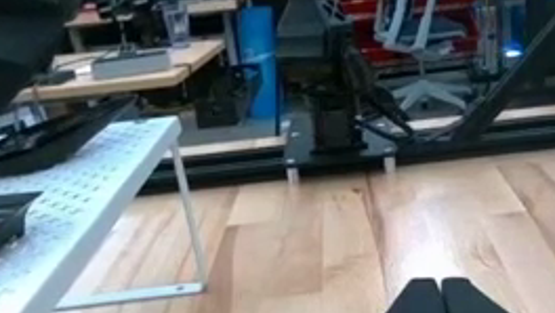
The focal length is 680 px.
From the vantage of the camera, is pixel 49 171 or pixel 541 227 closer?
pixel 49 171

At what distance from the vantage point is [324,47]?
0.708 m

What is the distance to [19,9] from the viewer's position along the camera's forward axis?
0.423 metres

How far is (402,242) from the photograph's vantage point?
21.97 inches

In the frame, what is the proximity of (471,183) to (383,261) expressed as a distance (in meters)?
0.180

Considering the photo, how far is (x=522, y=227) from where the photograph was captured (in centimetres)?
54.6

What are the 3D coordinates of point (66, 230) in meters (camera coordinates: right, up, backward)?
(-0.090, -0.032, -0.310)

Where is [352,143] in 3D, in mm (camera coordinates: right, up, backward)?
(85, 13, -755)

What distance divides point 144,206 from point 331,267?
26.9cm

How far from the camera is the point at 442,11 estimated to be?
3788 millimetres

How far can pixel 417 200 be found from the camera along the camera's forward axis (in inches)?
25.21

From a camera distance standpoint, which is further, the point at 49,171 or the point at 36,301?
the point at 49,171

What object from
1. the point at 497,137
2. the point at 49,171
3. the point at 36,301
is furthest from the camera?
the point at 497,137

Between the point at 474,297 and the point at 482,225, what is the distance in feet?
1.628

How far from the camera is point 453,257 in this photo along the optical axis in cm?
51.7

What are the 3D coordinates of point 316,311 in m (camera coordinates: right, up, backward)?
(0.028, -0.110, -0.475)

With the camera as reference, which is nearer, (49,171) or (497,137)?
(49,171)

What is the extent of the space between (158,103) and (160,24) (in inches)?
16.61

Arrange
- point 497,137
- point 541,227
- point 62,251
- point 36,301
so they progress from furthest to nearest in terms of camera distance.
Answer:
point 497,137 > point 541,227 > point 62,251 > point 36,301

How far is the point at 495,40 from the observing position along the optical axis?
147.75 inches

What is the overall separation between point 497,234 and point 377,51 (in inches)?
143.44

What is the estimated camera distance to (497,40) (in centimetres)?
376.0

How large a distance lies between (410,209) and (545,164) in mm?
170
